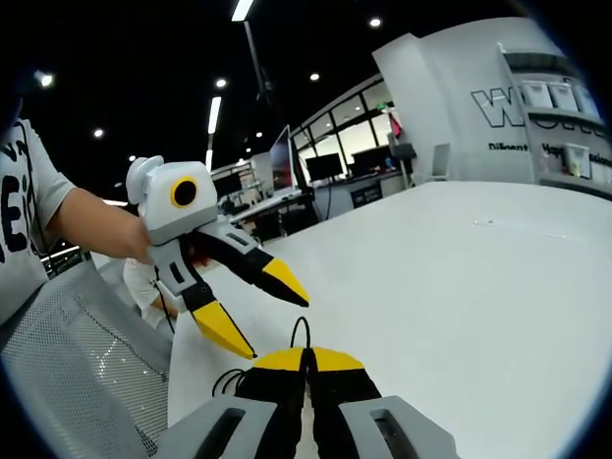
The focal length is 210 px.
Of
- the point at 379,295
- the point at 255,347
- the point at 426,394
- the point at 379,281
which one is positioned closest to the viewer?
the point at 426,394

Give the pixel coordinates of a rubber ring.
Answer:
(302, 333)

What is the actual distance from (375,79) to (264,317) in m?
3.585

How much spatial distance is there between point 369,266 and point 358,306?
94 mm

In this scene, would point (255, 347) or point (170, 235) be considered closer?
point (170, 235)

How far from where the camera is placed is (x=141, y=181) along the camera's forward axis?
15.0 cm

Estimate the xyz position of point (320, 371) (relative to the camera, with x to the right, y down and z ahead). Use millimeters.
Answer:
(6, 59, 72)

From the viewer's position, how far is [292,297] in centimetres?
15.9

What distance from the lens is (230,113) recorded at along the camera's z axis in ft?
9.656

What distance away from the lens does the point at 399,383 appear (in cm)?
11.1

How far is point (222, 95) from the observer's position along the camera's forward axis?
7.711ft

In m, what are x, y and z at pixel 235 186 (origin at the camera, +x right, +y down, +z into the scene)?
(-1.178, -0.734, 3.288)

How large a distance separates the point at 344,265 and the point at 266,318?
15.2 centimetres

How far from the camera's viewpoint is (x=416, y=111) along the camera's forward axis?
178.1cm

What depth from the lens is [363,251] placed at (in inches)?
14.37

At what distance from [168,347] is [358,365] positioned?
1.032 feet

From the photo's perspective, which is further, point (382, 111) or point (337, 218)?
point (382, 111)

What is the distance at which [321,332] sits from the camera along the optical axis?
0.642 feet
